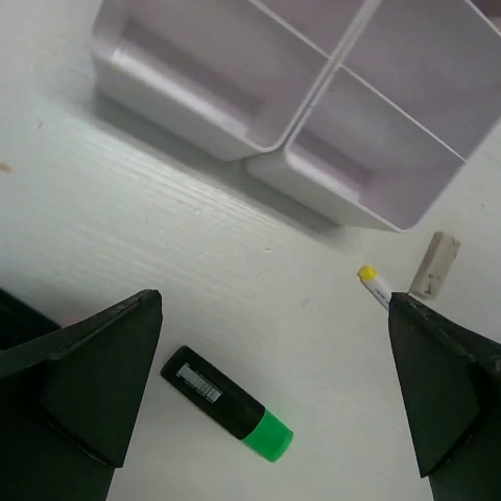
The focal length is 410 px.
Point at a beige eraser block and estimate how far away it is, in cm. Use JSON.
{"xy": [443, 251], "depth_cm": 33.3}
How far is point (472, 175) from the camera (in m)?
0.351
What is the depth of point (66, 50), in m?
0.222
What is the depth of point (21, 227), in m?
0.223
